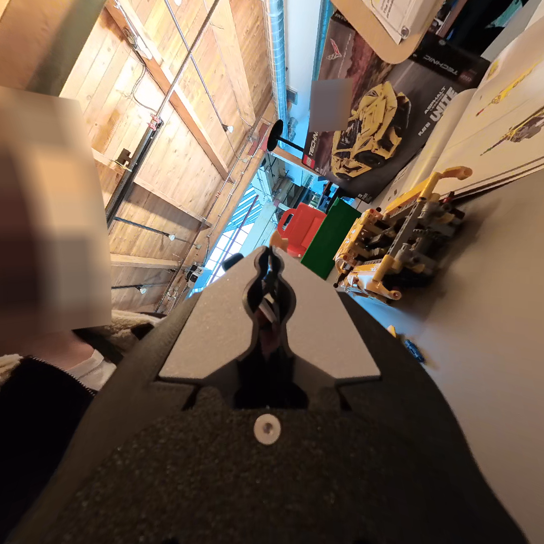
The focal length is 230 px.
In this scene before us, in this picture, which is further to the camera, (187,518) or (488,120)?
(488,120)

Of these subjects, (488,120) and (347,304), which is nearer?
(347,304)

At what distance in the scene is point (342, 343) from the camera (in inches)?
2.89

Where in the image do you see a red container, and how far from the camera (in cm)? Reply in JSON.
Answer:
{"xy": [303, 226], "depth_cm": 132.2}

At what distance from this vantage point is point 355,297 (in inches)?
14.59

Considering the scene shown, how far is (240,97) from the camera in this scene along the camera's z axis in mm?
4368

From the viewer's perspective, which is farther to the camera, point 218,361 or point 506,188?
point 506,188

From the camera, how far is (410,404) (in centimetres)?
5.8

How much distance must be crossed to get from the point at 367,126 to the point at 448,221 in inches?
16.75

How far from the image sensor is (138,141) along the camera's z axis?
3020 millimetres

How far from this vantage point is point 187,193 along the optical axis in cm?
466.2

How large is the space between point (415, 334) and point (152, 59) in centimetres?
352.1

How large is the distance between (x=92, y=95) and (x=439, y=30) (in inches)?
117.61

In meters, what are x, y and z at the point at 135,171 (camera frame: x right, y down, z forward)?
(-1.610, -1.182, 2.693)

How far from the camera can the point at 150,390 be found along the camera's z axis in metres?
0.061

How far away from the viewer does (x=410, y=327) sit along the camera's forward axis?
0.194 metres

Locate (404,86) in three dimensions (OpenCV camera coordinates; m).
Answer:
(0.233, -0.327, 0.402)

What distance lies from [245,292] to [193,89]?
4506 millimetres
